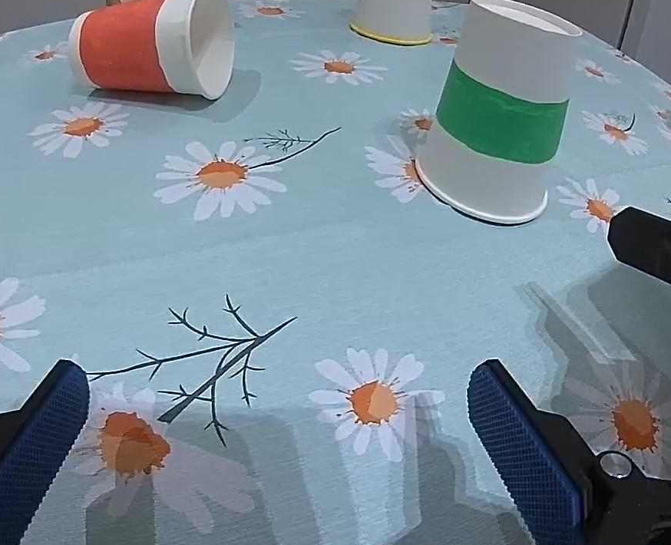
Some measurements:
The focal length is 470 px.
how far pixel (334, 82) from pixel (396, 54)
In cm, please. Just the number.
8.7
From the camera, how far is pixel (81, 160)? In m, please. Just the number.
0.212
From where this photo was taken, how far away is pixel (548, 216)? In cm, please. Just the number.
22.5
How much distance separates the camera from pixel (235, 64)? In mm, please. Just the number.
308
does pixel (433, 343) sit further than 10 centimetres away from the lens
Yes.
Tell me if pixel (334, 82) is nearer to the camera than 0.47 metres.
Yes.
